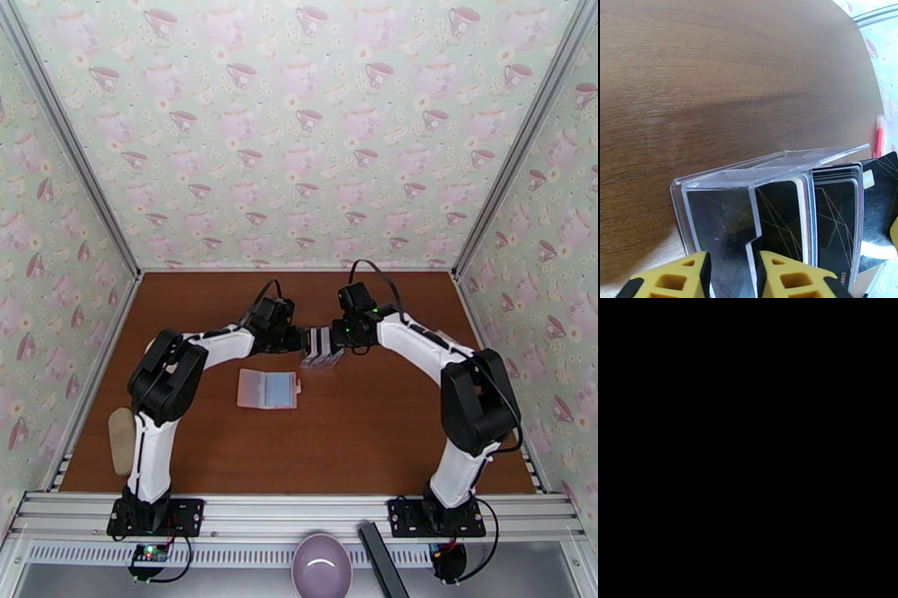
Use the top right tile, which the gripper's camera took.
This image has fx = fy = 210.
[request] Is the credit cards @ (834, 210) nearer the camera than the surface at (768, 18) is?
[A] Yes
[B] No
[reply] A
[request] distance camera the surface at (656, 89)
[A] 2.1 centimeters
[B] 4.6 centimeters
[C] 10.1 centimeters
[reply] C
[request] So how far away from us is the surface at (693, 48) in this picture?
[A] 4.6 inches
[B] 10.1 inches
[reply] A
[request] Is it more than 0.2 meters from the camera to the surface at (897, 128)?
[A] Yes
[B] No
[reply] A
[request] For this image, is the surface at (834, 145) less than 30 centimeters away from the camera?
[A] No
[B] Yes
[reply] B
